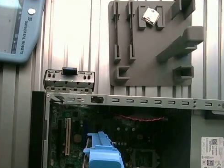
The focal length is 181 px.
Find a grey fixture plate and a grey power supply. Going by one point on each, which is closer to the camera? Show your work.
Grey fixture plate: pixel (152, 42), depth ≈ 45.3 cm
Grey power supply: pixel (211, 152), depth ≈ 29.4 cm
Compare the depths: 29.4 < 45.3
Closer: grey power supply
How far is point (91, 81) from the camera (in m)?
0.32
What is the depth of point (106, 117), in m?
0.43
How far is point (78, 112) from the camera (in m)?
0.43
